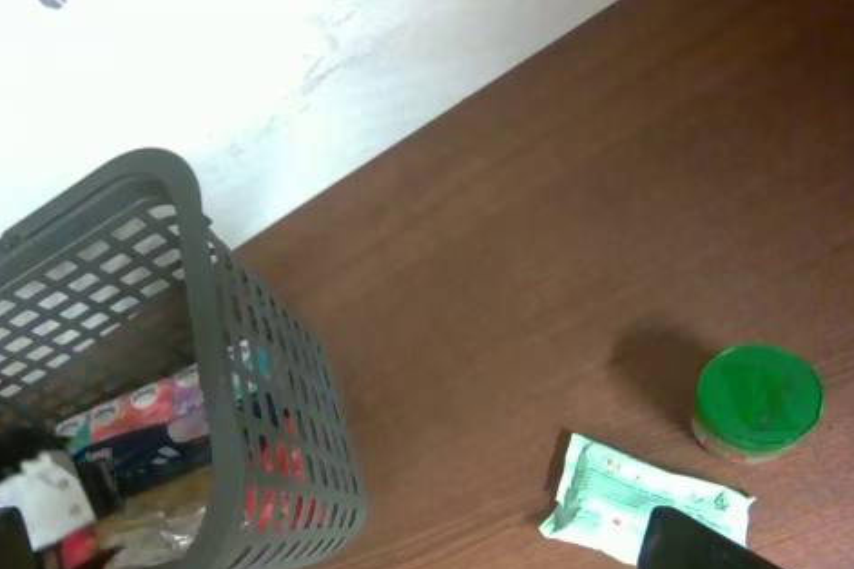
Q: How much approach distance remains between the fingertips and the container at (758, 390)?
a: 24.6 cm
b: 14.1 cm
A: a: 24.6 cm
Q: Is the container at (758, 390) located at the right of the gripper, in this picture?
a: No
b: Yes
A: b: Yes
